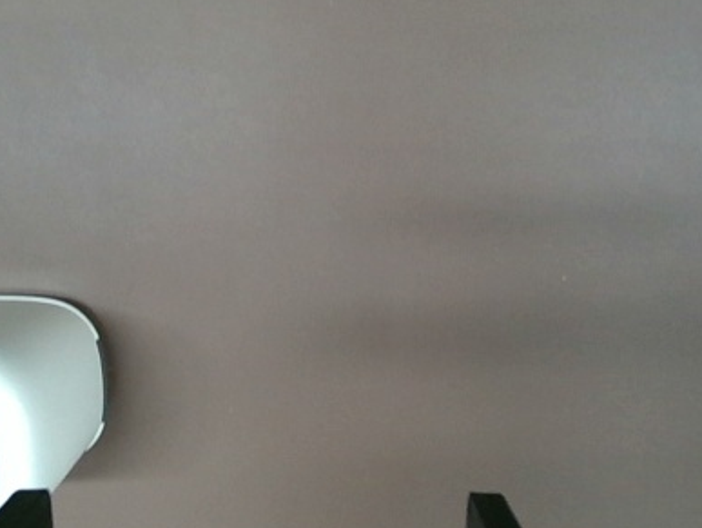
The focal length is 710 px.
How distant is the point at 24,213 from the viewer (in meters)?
0.55

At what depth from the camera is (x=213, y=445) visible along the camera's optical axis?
1.925 ft

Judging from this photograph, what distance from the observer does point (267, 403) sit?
23.01 inches

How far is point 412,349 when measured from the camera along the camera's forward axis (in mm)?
586

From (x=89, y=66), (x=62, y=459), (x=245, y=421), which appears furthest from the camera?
(x=245, y=421)

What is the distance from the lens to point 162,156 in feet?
1.80

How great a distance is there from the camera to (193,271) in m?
0.56

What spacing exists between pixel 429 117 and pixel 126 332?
300 millimetres

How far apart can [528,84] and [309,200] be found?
194 mm

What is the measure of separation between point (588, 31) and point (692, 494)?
401 millimetres

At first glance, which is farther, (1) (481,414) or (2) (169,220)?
(1) (481,414)

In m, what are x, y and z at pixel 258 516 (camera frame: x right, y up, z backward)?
(-0.080, -0.217, -0.599)

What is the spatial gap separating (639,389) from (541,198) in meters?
0.18

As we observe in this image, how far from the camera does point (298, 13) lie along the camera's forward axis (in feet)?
1.77

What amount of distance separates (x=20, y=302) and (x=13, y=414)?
158 mm

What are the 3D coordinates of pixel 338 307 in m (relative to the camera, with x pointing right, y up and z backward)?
(-0.011, -0.036, -0.577)

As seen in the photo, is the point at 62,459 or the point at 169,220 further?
the point at 169,220

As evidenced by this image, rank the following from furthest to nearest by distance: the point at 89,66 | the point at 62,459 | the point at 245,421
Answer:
the point at 245,421 → the point at 89,66 → the point at 62,459

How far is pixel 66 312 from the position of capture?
0.54 metres

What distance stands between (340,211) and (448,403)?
7.31 inches

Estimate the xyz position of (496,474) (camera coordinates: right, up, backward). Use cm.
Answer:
(12.3, -18.0, -60.8)

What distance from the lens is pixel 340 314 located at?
1.894 feet

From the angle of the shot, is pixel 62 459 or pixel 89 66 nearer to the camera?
pixel 62 459
